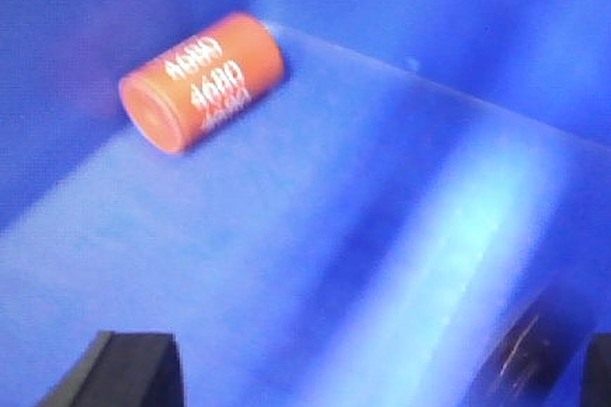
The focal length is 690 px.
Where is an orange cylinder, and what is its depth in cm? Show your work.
Location: (198, 82)
Endpoints: (135, 125), (276, 41)
Size in pixels = √((276 - 135)² + (125 - 41)²) = 164 px
Physical size ≈ 8.9 cm
Distance = focal length × physical size / size in pixels = 690 × 8.9 / 164 = 37.4 cm
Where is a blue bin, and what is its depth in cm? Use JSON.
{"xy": [396, 6], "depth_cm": 41.5}
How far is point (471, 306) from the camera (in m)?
0.341
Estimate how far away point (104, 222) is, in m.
0.366
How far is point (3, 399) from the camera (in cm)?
30.1
